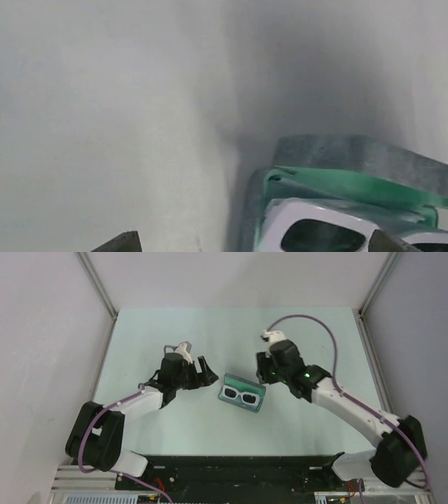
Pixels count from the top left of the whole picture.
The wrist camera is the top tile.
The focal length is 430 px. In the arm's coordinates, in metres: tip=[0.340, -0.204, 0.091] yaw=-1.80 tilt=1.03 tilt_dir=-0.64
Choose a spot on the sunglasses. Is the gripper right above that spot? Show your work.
Sunglasses: at (326, 238)
Spot straight below the gripper: (167, 219)
Gap right in the picture ≈ 0.084 m
Gap up in the picture ≈ -0.013 m
Picture right, in the arm's axes = (cos(yaw), sin(yaw)) = (cos(-1.80), sin(-1.80)) = (-0.227, -0.974)
Picture up, in the arm's axes = (-sin(yaw), cos(yaw)) = (0.974, -0.227)
Move = gap right × picture right + gap up × picture up = 0.084 × (-0.227, -0.974) + (-0.013) × (0.974, -0.227) = (-0.032, -0.079) m
New position = tip + move = (0.340, -0.204) + (-0.032, -0.079) = (0.308, -0.283) m
Distance to move = √((-0.032)² + (-0.079)²) = 0.085 m
Lined up (within 0.02 m)? 0.085 ≥ 0.02, so no
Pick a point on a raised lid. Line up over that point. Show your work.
Raised lid: at (397, 174)
Spot straight below the gripper: (167, 219)
Gap right in the picture ≈ 0.075 m
Gap up in the picture ≈ 0.021 m
Picture right, in the arm's axes = (cos(yaw), sin(yaw)) = (cos(-1.80), sin(-1.80)) = (-0.227, -0.974)
Picture up, in the arm's axes = (-sin(yaw), cos(yaw)) = (0.974, -0.227)
Move = gap right × picture right + gap up × picture up = 0.075 × (-0.227, -0.974) + 0.021 × (0.974, -0.227) = (0.003, -0.078) m
New position = tip + move = (0.340, -0.204) + (0.003, -0.078) = (0.343, -0.282) m
Distance to move = √(0.003² + (-0.078)²) = 0.078 m
Already lined up (within 0.02 m)? 0.078 ≥ 0.02, so no
